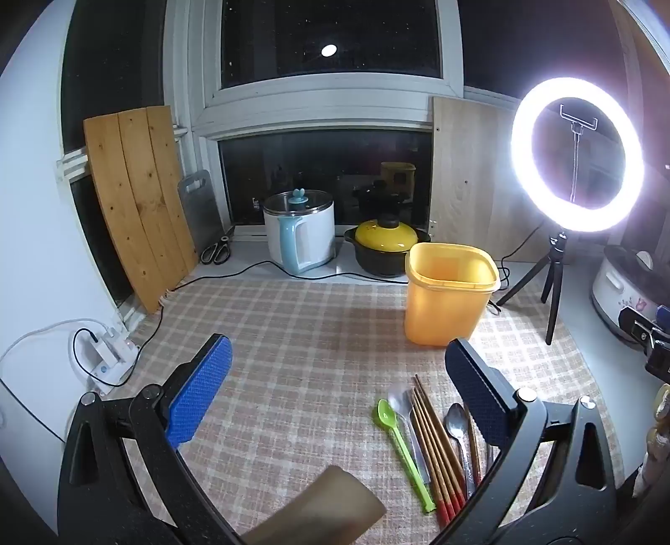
Input: Consider the white kettle seen at 298,218. Is the yellow container seen at 440,311 to its right or its left in the image?
Output: right
Input: Is the white kettle seen at 298,218 too wide for the fingers, given they open to 80 millimetres? Write 1 for yes and 0 for no.
Output: 1
Input: Imagine the robot picked up the white kettle seen at 298,218 and placed it at the metal spoon seen at 454,421. Would it have moved the object closer to the camera or farther from the camera?
Output: closer
Input: hey, in this photo is the metal spoon seen at 454,421 on the left or right side of the white kettle seen at 298,218?
Output: right
Input: Is the yellow-lidded pot seen at 385,233 down or up from the green plastic spoon seen at 385,419, going by the image?
Output: up
Input: Starting from the green plastic spoon seen at 385,419, which way in the image do you go to reach the white kettle seen at 298,218: up or down?
Output: up
Input: If someone dragged the yellow container seen at 440,311 to the yellow-lidded pot seen at 385,233, would that drag bring the object closer to the camera or farther from it?
Output: farther
